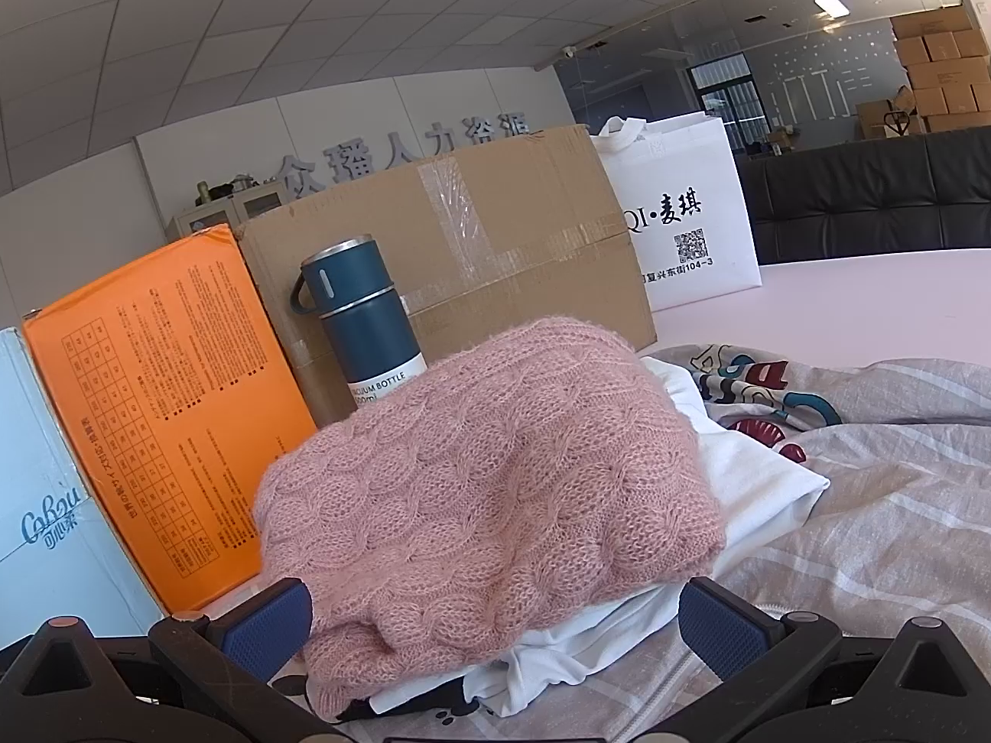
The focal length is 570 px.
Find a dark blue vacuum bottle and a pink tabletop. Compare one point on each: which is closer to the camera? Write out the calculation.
Dark blue vacuum bottle: at (358, 320), depth ~ 42.7 cm
Pink tabletop: at (893, 305), depth ~ 50.3 cm
Comparison: 42.7 < 50.3
Closer: dark blue vacuum bottle
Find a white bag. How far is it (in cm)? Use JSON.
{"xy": [687, 213], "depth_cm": 71.3}
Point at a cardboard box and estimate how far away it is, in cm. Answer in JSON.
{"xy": [465, 244], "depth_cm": 54.2}
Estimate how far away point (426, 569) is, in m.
0.229
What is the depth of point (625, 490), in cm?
20.9
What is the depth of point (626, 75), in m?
5.391
